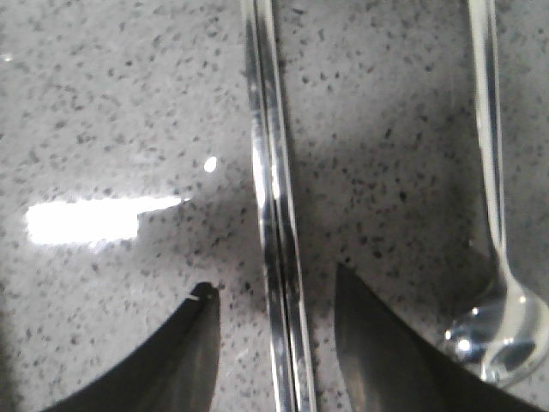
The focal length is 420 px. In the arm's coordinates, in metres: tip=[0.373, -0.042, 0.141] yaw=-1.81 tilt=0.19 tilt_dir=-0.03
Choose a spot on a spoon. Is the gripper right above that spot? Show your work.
Spoon: at (500, 339)
Spot straight below the gripper: (284, 278)
Error right in the image ≈ 0.072 m
Error up in the image ≈ -0.022 m
Image right, in the arm's axes = (cos(yaw), sin(yaw)) = (cos(-1.81), sin(-1.81)) = (-0.237, -0.972)
Image up, in the arm's axes = (-sin(yaw), cos(yaw)) = (0.972, -0.237)
Move = error right × image right + error up × image up = 0.072 × (-0.237, -0.972) + (-0.022) × (0.972, -0.237) = (-0.038, -0.065) m
Target = tip + move = (0.373, -0.042) + (-0.038, -0.065) = (0.335, -0.107) m
Distance to move = √((-0.038)² + (-0.065)²) = 0.075 m
Lined up (within 0.02 m)? 0.075 ≥ 0.02, so no
